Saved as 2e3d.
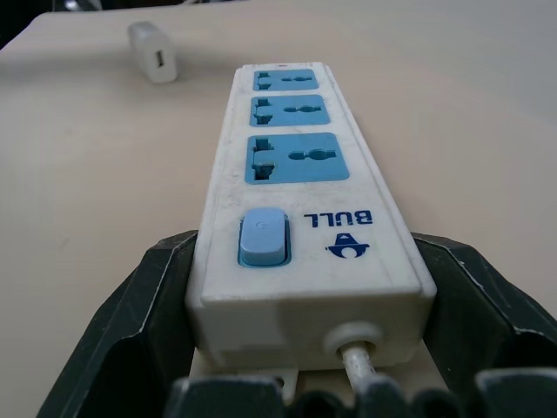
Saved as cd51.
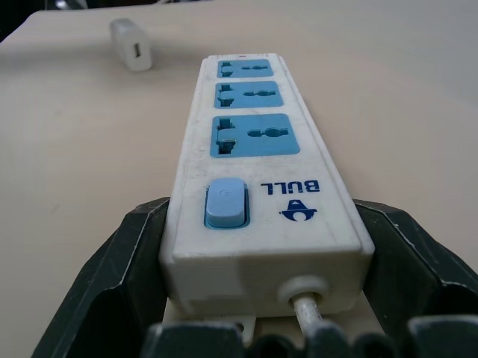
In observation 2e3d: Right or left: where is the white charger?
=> left
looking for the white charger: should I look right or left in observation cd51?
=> left
